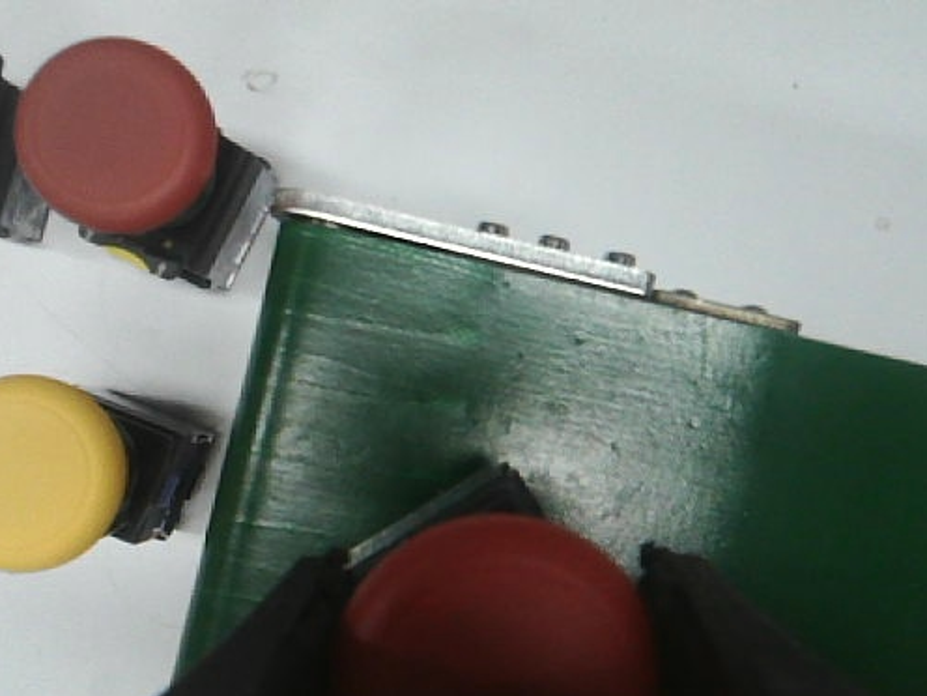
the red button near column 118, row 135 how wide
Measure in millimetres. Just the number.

38

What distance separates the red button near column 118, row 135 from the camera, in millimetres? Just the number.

181

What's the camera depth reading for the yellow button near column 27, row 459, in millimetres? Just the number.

180

